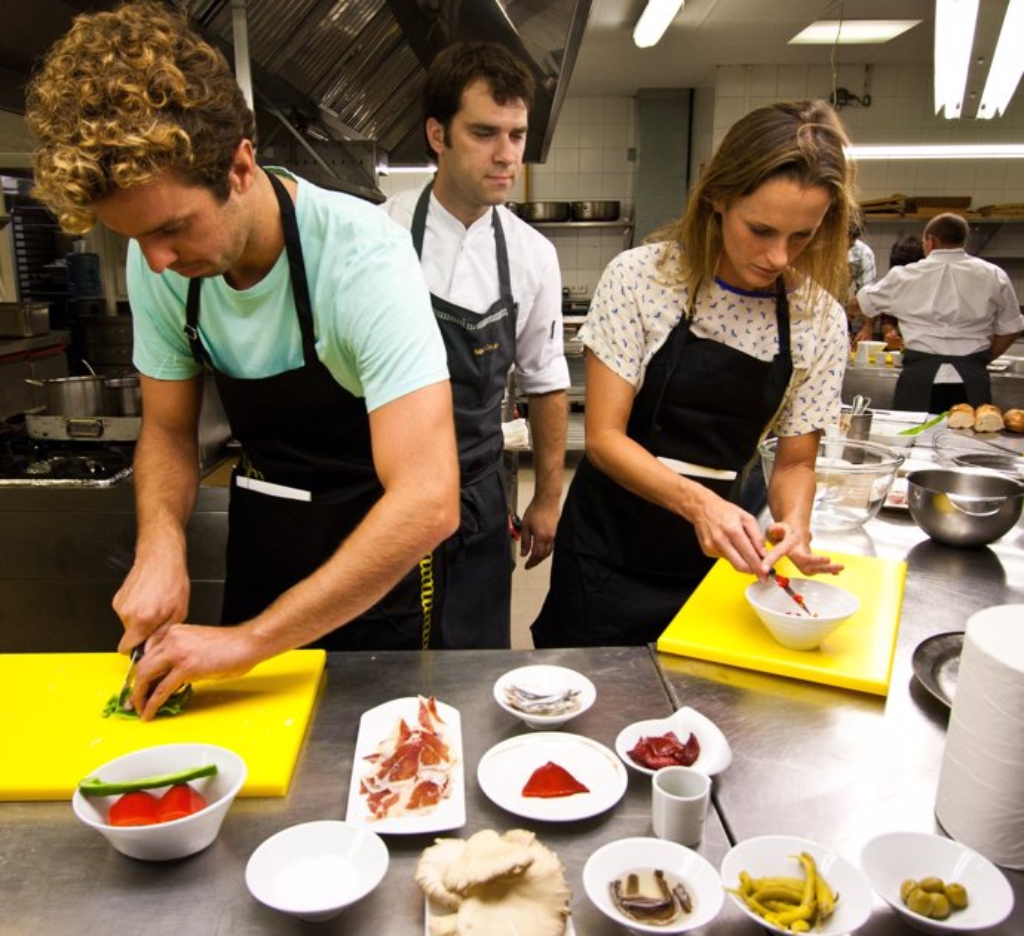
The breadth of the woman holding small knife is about 40 centimetres.
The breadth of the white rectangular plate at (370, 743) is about 12 centimetres.
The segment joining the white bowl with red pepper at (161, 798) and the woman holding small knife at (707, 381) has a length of 109 centimetres.
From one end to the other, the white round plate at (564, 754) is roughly 16 centimetres.
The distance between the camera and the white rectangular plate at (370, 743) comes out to 137 centimetres.
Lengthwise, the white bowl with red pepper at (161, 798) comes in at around 17 centimetres.
